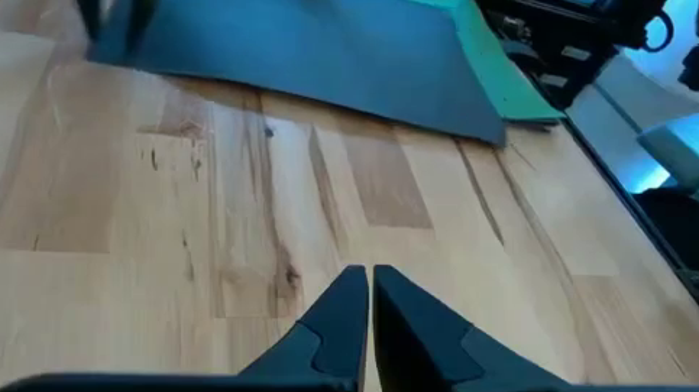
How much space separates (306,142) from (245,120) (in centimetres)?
4.0

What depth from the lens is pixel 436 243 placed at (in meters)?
0.27

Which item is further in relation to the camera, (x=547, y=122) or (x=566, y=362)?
(x=547, y=122)

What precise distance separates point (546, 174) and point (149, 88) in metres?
0.29

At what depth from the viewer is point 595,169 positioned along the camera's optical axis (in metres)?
0.39

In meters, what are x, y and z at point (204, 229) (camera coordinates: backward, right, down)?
(-0.226, -0.071, 0.016)

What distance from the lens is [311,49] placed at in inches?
14.52

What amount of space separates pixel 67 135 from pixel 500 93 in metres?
0.34

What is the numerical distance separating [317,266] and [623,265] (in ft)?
0.70

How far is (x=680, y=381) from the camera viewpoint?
263mm

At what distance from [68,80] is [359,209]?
185 millimetres

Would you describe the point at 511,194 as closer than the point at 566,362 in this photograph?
No

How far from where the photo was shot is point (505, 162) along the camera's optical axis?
0.36 m

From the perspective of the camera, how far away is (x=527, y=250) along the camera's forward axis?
29.6 centimetres

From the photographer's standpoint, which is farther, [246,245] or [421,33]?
[421,33]

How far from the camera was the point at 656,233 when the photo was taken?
356 millimetres

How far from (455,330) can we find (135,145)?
22.5 cm

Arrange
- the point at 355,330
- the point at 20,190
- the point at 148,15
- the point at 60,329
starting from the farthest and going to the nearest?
the point at 148,15
the point at 20,190
the point at 60,329
the point at 355,330

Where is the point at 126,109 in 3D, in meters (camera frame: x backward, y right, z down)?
(-0.264, -0.129, -0.050)

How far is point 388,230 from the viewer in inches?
10.55

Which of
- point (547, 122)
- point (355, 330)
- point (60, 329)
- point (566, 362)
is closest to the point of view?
point (355, 330)

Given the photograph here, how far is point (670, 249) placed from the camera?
34.8 centimetres

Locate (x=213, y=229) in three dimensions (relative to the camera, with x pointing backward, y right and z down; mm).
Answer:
(-228, -67, 16)
